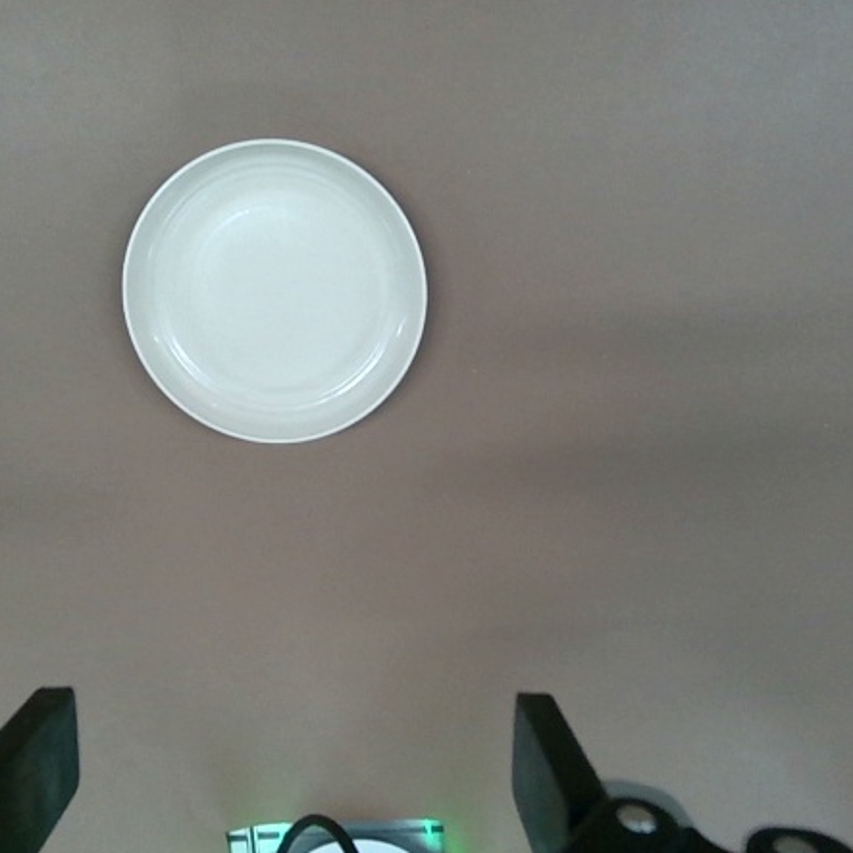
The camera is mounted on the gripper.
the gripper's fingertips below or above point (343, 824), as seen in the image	above
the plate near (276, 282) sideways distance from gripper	left 3.6 cm
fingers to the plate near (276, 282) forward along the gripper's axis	35.6 cm
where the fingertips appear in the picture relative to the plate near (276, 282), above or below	below
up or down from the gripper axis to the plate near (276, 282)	up
